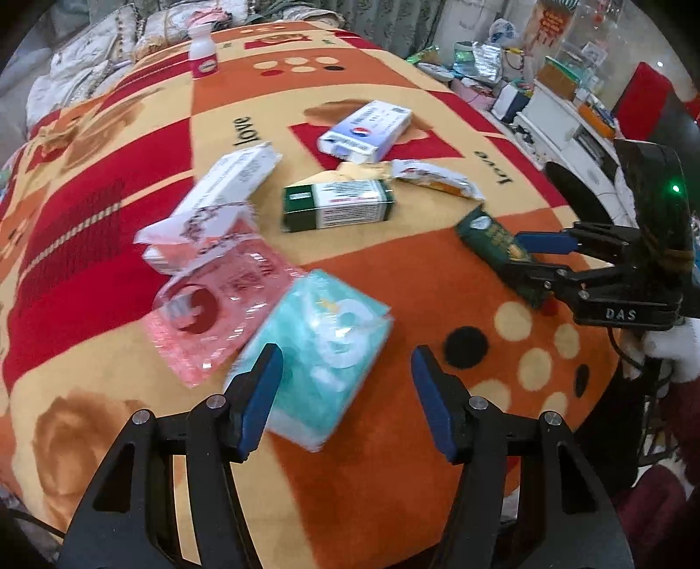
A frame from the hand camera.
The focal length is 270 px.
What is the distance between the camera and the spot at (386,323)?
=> 13.2 cm
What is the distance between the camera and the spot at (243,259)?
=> 14.5 cm
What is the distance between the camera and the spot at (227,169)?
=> 16.5 cm
